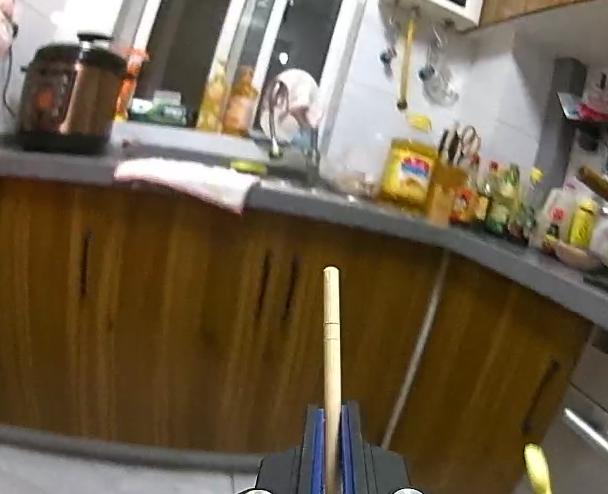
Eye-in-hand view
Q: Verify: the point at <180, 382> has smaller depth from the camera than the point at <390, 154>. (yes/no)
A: Yes.
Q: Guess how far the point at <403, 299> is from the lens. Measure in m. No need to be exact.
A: 1.0
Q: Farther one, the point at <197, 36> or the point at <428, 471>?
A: point at <197, 36>
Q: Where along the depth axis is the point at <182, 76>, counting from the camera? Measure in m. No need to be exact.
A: 1.4
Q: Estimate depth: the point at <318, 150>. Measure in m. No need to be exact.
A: 1.3
